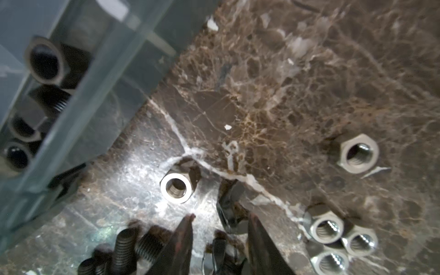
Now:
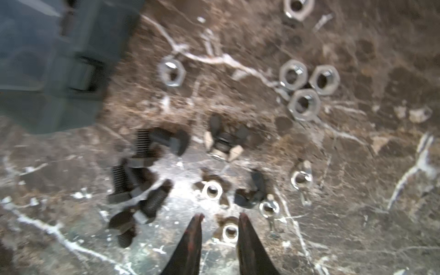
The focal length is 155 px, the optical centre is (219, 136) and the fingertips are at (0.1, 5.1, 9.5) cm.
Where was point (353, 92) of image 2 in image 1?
[382, 249]
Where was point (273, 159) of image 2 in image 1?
out of view
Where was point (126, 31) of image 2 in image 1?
[127, 117]
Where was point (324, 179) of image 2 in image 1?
out of view
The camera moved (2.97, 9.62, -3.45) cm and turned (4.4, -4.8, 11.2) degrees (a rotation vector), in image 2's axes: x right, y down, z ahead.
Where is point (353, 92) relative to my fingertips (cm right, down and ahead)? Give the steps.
Match in image 1: (382, 249)
Lens distortion: small
Without the rotation = (382, 249) rotated by (-4.4, 4.8, -11.2) degrees = (448, 240)
Parallax in y = 240 − 92 = 148 px
Pixels from centre = 240 − 136 = 104 px
Depth = (focal length × move down − pixels from centre × move ahead) ÷ parallax = (155 × 9.62 − 104 × (-3.45)) ÷ 148 = (1491.1 − (-358.8)) ÷ 148 = 1849.9 ÷ 148 = 12.5 cm
Right of the camera ≈ 10.9 cm
Down from the camera ≈ -3.3 cm
From the fingertips = (right, down, depth) − fingertips = (10.9, -3.3, 12.5) − (0.1, 5.1, 9.5) = (10.8, -8.4, 3.0) cm
Between the fingers? no
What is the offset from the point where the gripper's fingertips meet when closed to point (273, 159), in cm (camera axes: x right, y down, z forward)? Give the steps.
Match in image 1: out of view, so can't triangulate
Depth by eye ≈ 14.9 cm
Right of the camera = (x − centre x) × depth ÷ focal length = (273 − 219) × 14.9 ÷ 155 = 5.2 cm
Down from the camera = (y − centre y) × depth ÷ focal length = (159 − 136) × 14.9 ÷ 155 = 2.2 cm
From the fingertips = (right, down, depth) − fingertips = (5.2, 2.2, 14.9) − (0.1, 5.1, 9.5) = (5.1, -2.9, 5.4) cm
Between the fingers? no
